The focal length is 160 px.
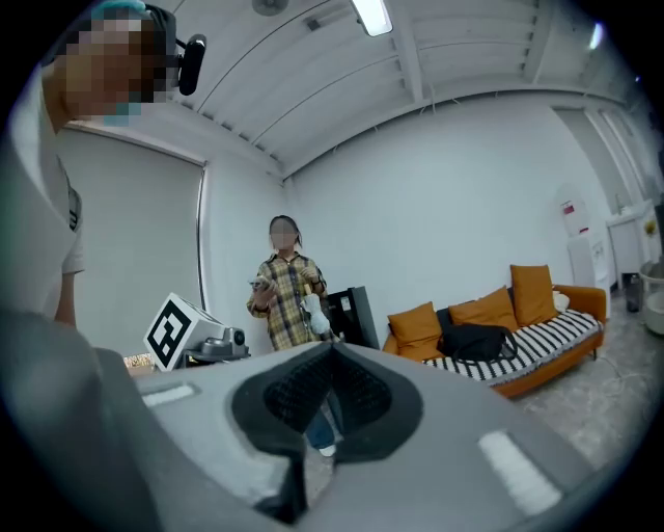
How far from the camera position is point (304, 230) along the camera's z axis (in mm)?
1925

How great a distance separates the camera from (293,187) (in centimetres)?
202.8

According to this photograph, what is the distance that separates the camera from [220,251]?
1.100 m

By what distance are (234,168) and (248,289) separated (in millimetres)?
1247

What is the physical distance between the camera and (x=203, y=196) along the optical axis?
3.720 feet

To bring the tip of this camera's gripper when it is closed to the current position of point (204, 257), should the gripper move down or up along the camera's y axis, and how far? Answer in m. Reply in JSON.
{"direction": "up", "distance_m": 0.104}

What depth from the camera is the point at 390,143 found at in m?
1.465

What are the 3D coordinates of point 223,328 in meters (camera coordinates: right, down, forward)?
(-0.134, 0.079, 0.159)

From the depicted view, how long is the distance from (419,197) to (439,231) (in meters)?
0.376

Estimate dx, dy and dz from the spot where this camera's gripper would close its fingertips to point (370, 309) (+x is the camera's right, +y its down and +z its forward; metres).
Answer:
(0.380, 0.407, 1.418)

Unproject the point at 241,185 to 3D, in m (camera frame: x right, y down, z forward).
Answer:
(-0.959, -0.807, 1.381)

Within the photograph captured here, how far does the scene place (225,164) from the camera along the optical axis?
4.015ft

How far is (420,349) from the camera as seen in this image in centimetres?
100.9

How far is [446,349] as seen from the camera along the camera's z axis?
88.8 centimetres

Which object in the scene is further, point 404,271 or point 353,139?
point 353,139

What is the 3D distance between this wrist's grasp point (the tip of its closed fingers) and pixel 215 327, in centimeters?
13.5

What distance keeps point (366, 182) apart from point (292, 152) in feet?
3.559

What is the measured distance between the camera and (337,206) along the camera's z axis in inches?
68.32

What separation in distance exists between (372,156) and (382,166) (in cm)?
19.3

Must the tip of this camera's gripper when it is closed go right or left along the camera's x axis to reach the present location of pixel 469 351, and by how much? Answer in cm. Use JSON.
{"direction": "right", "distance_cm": 89.1}

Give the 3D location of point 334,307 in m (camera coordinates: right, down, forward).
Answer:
(0.005, 0.357, 1.257)

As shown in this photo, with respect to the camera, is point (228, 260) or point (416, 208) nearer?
point (228, 260)

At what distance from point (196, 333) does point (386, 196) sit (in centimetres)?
171.0

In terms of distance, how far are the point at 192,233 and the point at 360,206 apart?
1.636 metres

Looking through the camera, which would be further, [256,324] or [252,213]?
[252,213]
